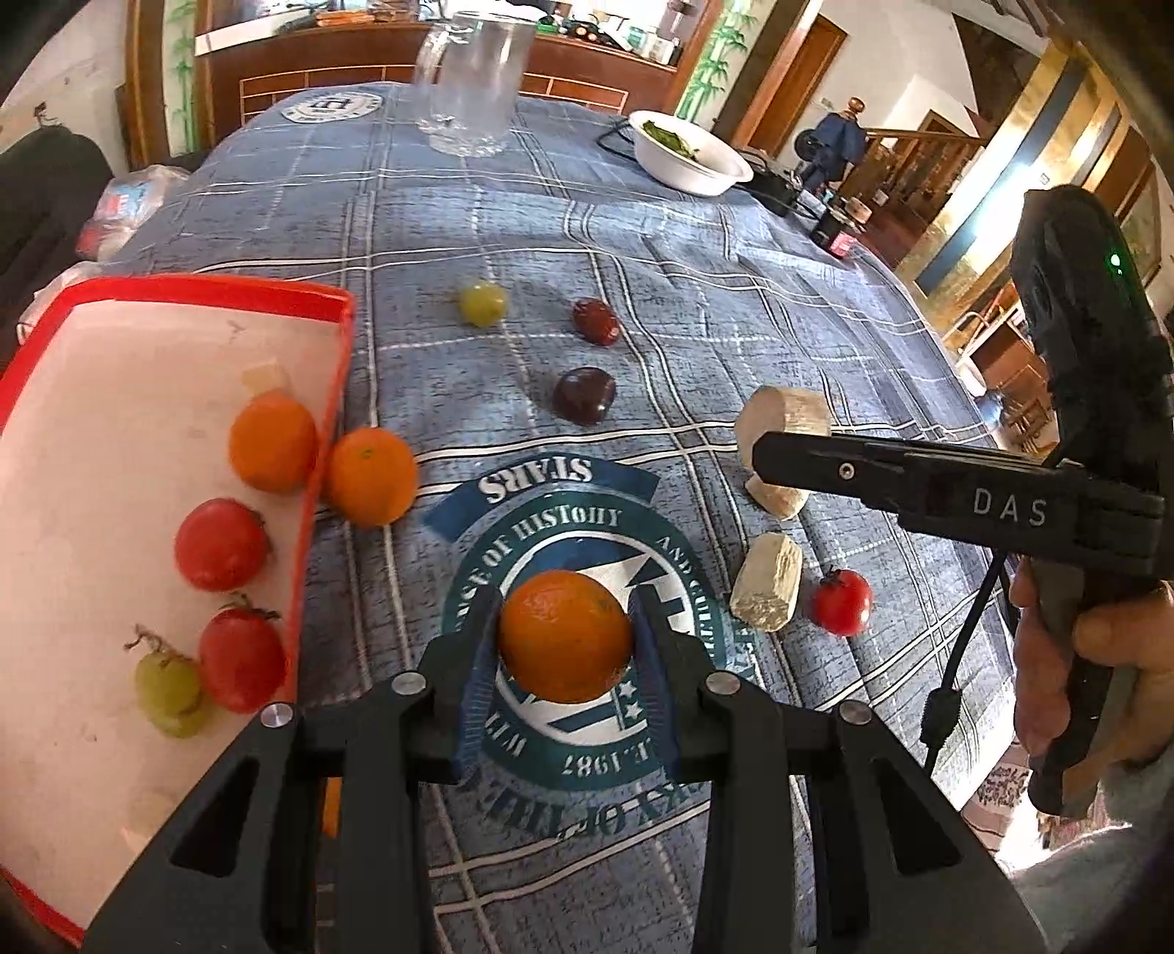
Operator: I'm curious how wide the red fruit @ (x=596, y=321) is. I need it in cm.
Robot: Approximately 2.5 cm
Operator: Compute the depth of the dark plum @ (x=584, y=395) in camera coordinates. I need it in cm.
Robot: Approximately 19.8 cm
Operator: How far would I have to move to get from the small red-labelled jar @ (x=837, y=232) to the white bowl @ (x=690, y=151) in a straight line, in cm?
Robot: Approximately 22.4 cm
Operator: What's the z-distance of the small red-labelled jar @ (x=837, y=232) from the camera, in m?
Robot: Approximately 0.451 m
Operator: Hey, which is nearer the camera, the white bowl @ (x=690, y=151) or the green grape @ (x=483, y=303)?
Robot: The green grape
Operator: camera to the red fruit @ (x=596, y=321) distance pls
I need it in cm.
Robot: Approximately 23.3 cm
